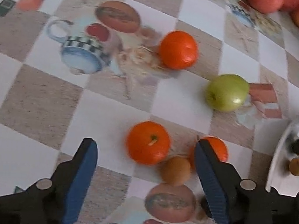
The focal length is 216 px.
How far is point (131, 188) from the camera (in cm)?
17.5
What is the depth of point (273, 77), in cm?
27.6
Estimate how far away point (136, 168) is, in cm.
18.3
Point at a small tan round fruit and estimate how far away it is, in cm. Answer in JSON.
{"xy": [175, 170], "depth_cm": 17.3}
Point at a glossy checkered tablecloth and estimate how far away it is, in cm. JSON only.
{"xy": [28, 92], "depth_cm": 17.8}
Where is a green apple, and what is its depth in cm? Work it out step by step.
Location: (227, 92)
Edge pixels: (227, 74), (227, 111)
Apparent span = 111 − 74 = 37 px
True span ≈ 3.7 cm
Depth = focal length × true span / apparent span = 216 × 3.7 / 37 = 21.6 cm
